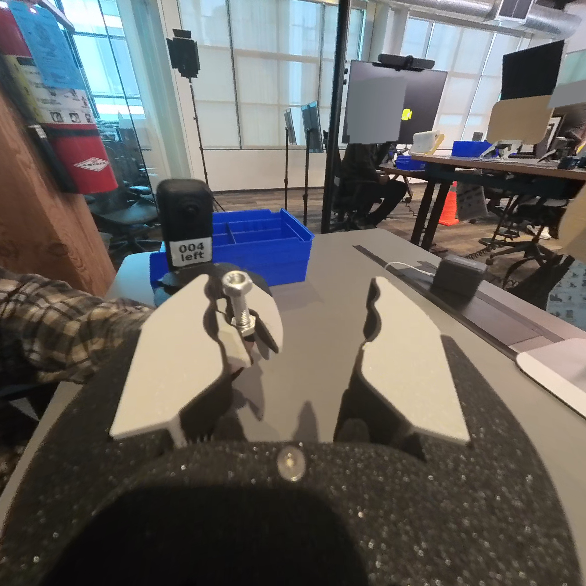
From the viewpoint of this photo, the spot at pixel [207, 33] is 11.9 feet away.
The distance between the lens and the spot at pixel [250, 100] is 13.8 feet.
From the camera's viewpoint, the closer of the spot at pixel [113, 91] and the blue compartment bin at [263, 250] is the blue compartment bin at [263, 250].
